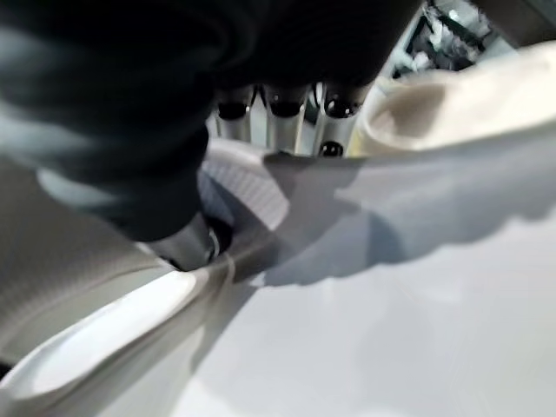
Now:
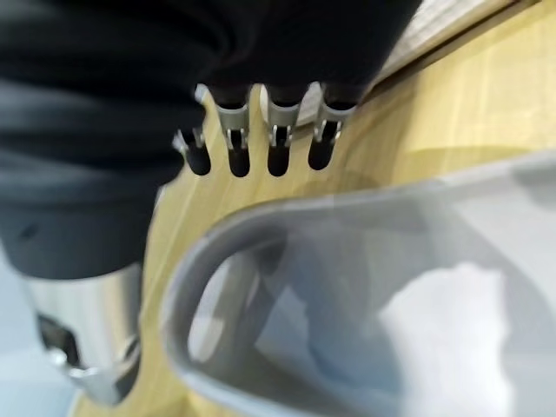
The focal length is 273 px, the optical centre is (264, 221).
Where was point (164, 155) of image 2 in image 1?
on the gripper
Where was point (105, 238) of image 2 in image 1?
on the gripper
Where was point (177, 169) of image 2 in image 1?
on the gripper
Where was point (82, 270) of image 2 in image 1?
on the gripper
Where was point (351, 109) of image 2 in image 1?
on the gripper
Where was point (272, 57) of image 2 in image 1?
on the gripper
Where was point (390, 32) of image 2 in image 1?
on the gripper
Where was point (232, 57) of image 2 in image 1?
on the gripper
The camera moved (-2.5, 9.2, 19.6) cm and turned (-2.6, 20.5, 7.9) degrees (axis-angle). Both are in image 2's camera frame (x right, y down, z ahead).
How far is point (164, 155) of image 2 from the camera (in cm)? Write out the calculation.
Same point in image 1: it moves with the camera, so can't triangulate
Depth: about 6.1 cm
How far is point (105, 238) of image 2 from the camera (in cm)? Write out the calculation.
Same point in image 1: it moves with the camera, so can't triangulate
Depth: about 6.1 cm
